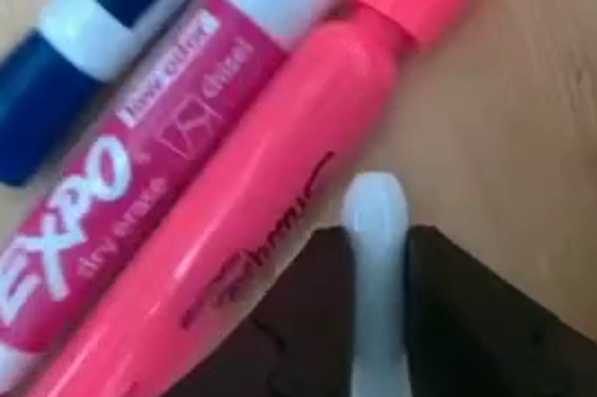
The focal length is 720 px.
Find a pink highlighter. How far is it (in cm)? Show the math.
Position in the image: (194, 280)
Endpoints: (239, 124), (322, 188)
Size in pixels = √((322 − 239)² + (188 − 124)²) = 105 px
Physical size ≈ 1.7 cm
Depth = focal length × physical size ÷ size in pixels = 720 × 1.7 ÷ 105 = 11.7 cm
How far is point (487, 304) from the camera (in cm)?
7.8
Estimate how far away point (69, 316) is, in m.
0.117
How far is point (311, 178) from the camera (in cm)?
11.5
